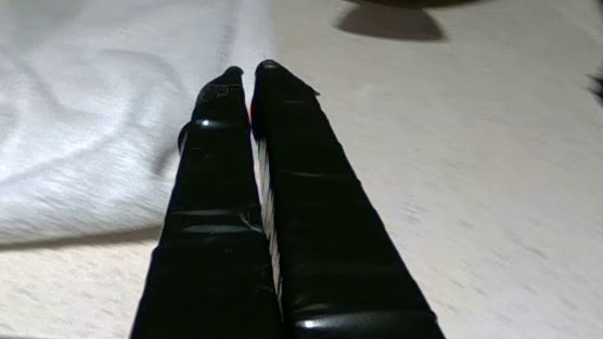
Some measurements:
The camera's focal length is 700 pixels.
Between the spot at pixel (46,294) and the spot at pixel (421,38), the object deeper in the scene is the spot at pixel (421,38).
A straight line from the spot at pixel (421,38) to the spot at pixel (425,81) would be 4.6 centimeters long.
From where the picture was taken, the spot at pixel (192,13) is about 49.2 centimeters away.
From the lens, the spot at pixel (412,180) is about 42.2 centimeters away.
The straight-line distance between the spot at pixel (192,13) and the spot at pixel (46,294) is 23.5 centimeters.
